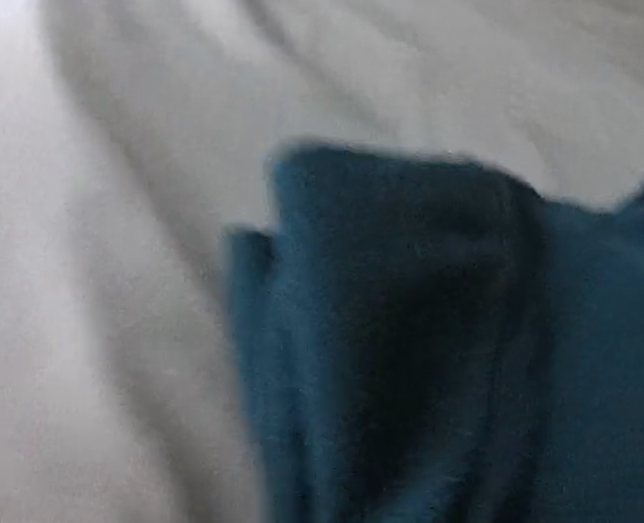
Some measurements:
Distance of point (380, 500) from the lens, in centimetres?
Answer: 12.6 centimetres.
How far back from the lens is point (327, 394), in centimetres?
Answer: 13.9 centimetres.
Which one is less deep in the scene, point (261, 72) or point (62, 450)?
Answer: Point (62, 450).
How far apart are point (261, 72) and point (69, 21) in real space, point to point, in centimetres?
Answer: 11.4 centimetres.
Which one is closer up, point (69, 21) or point (277, 367)?
Answer: Point (277, 367).
What depth does the camera see point (549, 486) at, in centimetres?
Answer: 13.3 centimetres.
